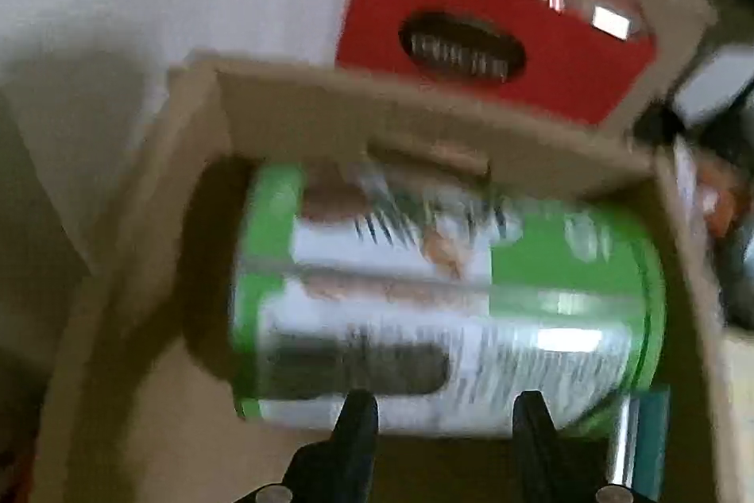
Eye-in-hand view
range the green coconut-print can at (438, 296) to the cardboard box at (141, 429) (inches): 4.6
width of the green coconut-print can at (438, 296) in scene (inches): 3.5
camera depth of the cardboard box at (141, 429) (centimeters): 14.6
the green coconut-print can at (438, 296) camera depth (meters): 0.155
